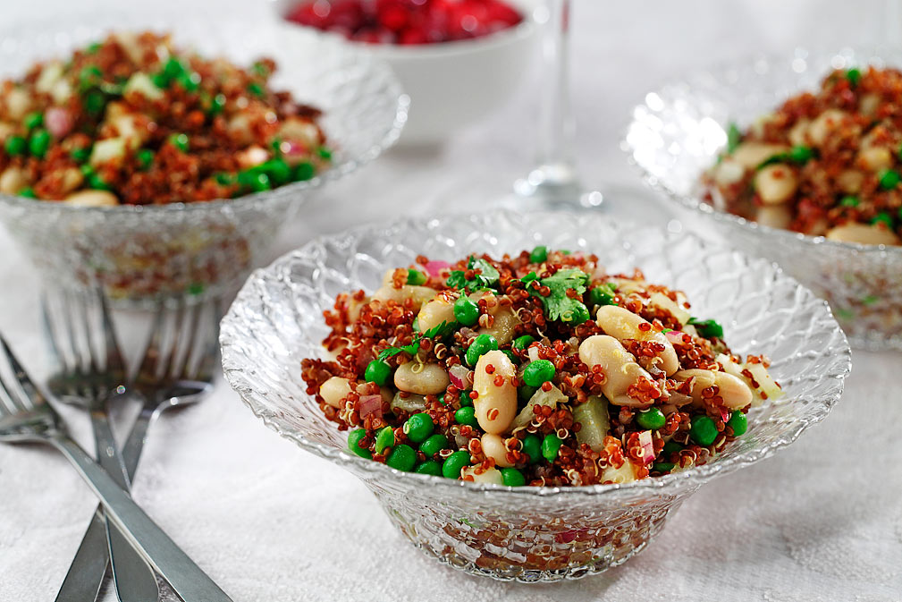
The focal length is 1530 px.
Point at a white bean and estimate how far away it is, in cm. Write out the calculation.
Location: (632, 329)
Endpoints: (598, 308), (678, 363)
Span in the image = √((678 − 598)² + (363 − 308)²) = 97 px
Real span ≈ 2.3 cm
Distance from the camera = focal length × real span ÷ span in the image = 1530 × 2.3 ÷ 97 = 36.3 cm
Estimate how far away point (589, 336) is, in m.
0.361
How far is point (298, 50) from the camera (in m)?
0.572
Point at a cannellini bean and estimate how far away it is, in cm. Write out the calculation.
Location: (494, 392)
Endpoints: (494, 350), (496, 434)
Span in the image = √((496 − 494)² + (434 − 350)²) = 84 px
Real span ≈ 1.9 cm
Distance from the camera = focal length × real span ÷ span in the image = 1530 × 1.9 ÷ 84 = 34.6 cm
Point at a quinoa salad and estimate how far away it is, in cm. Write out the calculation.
Location: (532, 373)
Endpoints: (301, 362), (781, 391)
Span in the image = √((781 − 301)² + (391 − 362)²) = 481 px
Real span ≈ 11.3 cm
Distance from the camera = focal length × real span ÷ span in the image = 1530 × 11.3 ÷ 481 = 35.9 cm
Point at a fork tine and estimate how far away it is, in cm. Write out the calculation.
Location: (110, 338)
Endpoints: (99, 289), (117, 374)
Span in the image = √((117 − 99)² + (374 − 289)²) = 87 px
Real span ≈ 2.6 cm
Distance from the camera = focal length × real span ÷ span in the image = 1530 × 2.6 ÷ 87 = 45.7 cm
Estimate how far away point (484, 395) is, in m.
0.347
